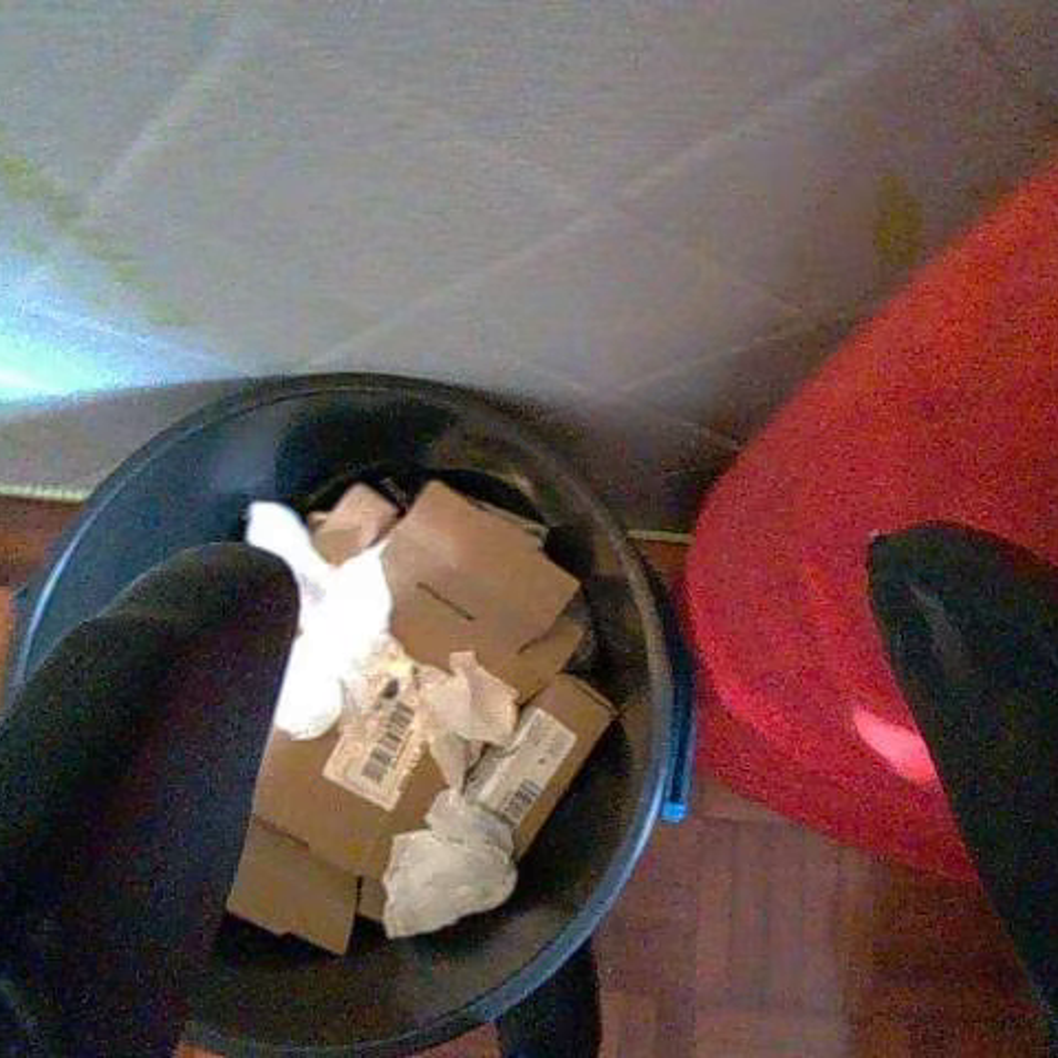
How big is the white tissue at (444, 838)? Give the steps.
Physical size ≈ 6.1 cm
Edges: (441, 792), (451, 922)
Size in the image = √((451 - 441)² + (922 - 792)²) = 130 px
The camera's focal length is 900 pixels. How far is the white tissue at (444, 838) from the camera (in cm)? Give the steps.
Depth = focal length × physical size / size in the image = 900 × 6.1 / 130 = 42.2 cm
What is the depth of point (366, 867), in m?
0.49
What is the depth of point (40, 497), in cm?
69.9
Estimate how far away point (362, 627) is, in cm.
48.5
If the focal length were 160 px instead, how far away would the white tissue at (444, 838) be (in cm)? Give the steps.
Depth = focal length × physical size / size in the image = 160 × 6.1 / 130 = 7.5 cm
